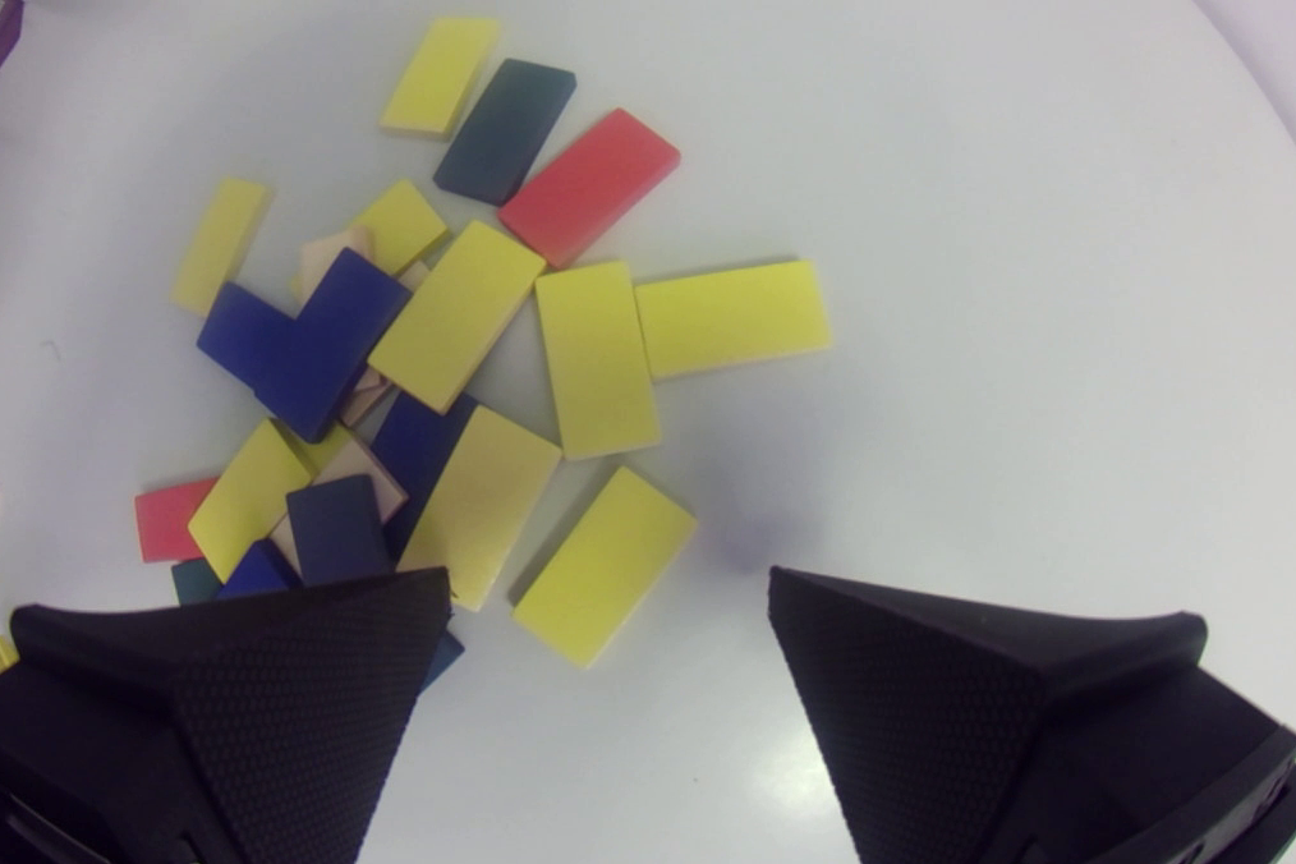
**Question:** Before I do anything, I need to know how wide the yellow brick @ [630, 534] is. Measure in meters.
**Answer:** Looks like 0.020 meters.

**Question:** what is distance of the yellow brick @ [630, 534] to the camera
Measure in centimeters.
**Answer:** Roughly 12.4 centimeters.

